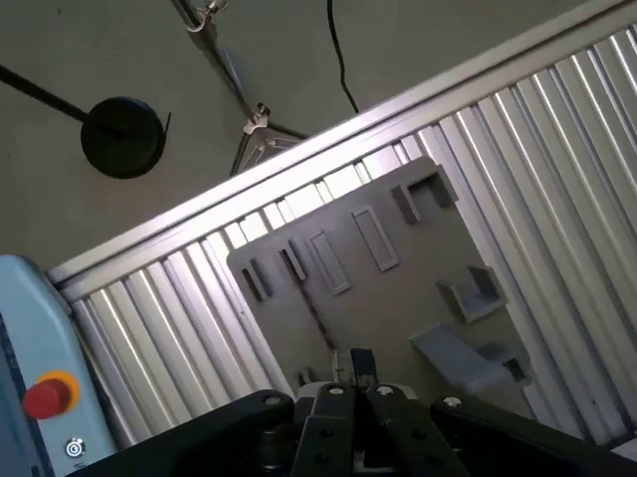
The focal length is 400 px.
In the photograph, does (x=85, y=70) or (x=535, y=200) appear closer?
(x=535, y=200)

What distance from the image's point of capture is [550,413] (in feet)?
1.190

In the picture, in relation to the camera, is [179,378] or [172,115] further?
[172,115]

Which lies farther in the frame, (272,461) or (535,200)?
(535,200)

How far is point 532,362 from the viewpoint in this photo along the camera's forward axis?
0.361 meters

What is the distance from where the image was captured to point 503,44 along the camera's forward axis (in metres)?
0.359

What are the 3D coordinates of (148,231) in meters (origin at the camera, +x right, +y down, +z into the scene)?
(-0.155, -0.011, 0.356)

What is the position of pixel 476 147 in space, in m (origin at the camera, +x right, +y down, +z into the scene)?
(0.144, -0.088, 0.360)

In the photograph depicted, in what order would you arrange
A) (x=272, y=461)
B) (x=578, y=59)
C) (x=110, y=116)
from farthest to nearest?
(x=110, y=116) > (x=578, y=59) > (x=272, y=461)

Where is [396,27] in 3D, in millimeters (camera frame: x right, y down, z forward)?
(230, -640, 1158)

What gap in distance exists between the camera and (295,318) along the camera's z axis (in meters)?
0.351

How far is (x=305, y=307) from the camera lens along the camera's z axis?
0.351 m

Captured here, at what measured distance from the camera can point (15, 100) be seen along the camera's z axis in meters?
1.160

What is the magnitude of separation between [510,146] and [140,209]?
42.14 inches

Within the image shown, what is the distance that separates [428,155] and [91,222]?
1125 mm

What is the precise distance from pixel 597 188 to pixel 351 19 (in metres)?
1.016

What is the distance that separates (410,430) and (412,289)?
0.871 feet

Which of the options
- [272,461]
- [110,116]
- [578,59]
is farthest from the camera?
[110,116]

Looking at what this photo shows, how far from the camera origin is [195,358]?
0.359 m

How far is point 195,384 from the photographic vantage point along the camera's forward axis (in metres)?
0.359

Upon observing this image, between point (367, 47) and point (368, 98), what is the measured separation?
0.506 feet

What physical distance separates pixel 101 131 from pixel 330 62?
69.5 centimetres

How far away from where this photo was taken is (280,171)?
35.9cm
